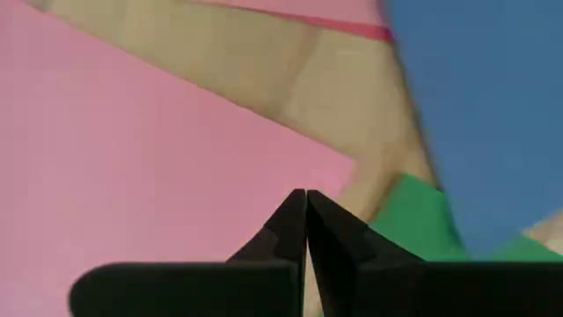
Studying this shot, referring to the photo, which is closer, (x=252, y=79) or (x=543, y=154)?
(x=252, y=79)

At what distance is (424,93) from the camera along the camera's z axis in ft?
0.717

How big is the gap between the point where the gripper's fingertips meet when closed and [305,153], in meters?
0.106

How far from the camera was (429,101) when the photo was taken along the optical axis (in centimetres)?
22.0

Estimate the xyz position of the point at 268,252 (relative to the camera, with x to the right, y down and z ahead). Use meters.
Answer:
(-0.003, 0.020, 0.062)

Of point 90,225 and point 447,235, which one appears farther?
point 447,235

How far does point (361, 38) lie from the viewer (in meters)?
0.208

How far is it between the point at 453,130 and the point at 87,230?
283 millimetres

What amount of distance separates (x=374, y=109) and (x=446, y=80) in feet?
0.203

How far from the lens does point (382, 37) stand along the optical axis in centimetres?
21.0

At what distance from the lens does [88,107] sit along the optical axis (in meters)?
0.192

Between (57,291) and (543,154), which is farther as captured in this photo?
(543,154)

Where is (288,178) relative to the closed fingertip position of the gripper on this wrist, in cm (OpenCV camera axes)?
(-0.6, -0.4, 10.4)

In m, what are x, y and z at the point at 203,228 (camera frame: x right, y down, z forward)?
(-0.057, 0.051, 0.211)

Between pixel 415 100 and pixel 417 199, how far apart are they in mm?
77

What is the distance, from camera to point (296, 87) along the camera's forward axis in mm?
207

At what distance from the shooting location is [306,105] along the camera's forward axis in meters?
0.209

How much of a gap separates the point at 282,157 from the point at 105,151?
0.123 meters

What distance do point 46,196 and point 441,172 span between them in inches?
11.46

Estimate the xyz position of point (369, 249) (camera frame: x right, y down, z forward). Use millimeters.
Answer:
(19, 20, 64)

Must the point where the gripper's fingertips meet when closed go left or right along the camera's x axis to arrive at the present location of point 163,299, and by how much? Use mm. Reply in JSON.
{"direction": "left", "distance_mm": 26}

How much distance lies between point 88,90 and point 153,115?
0.146 feet

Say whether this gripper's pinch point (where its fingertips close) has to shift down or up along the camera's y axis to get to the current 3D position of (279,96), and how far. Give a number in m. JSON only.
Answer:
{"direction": "up", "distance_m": 0.063}

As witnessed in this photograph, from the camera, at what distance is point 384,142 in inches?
8.63

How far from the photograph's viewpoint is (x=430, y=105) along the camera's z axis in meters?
0.220
